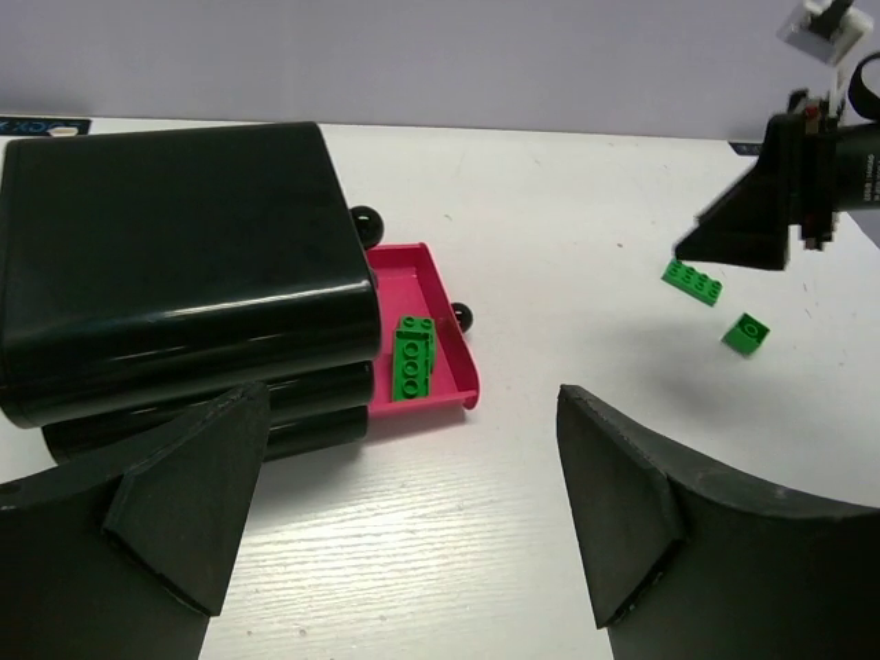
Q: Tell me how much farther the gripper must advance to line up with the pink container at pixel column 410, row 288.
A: roughly 0.293 metres
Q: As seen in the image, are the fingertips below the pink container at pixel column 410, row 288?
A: yes
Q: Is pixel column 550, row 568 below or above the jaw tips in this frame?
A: below
